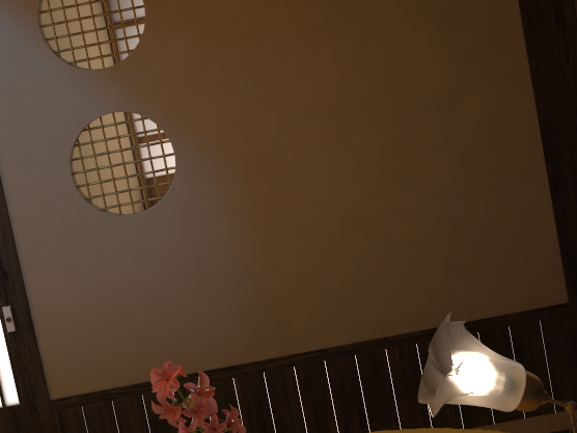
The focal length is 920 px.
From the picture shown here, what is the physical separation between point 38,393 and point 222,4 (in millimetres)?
1742

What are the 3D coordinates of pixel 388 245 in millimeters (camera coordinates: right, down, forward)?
(400, 113, 3747)

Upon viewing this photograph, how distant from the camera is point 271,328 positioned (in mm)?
3793

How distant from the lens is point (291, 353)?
382 cm

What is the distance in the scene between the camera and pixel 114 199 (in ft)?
21.5

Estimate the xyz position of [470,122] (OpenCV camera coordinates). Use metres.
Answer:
(0.72, -0.38, 3.66)

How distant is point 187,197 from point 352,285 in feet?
2.47

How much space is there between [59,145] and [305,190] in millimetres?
997

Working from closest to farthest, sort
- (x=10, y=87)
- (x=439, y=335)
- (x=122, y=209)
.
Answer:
(x=10, y=87)
(x=439, y=335)
(x=122, y=209)

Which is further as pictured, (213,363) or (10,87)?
(213,363)

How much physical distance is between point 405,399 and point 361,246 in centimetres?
66

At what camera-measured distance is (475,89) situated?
143 inches

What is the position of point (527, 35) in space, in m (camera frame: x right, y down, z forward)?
(0.94, -0.71, 3.60)

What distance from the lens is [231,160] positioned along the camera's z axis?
3654mm

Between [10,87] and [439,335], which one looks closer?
[10,87]

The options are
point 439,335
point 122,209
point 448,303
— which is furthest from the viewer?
point 122,209

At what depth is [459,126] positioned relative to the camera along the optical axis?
366 centimetres

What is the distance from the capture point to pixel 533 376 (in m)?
1.62

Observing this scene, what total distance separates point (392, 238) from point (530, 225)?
553 mm

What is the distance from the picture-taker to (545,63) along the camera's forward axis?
3624mm

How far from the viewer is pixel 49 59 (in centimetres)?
355

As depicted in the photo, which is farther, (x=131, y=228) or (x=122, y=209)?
(x=122, y=209)

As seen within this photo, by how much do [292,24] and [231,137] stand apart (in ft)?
1.66
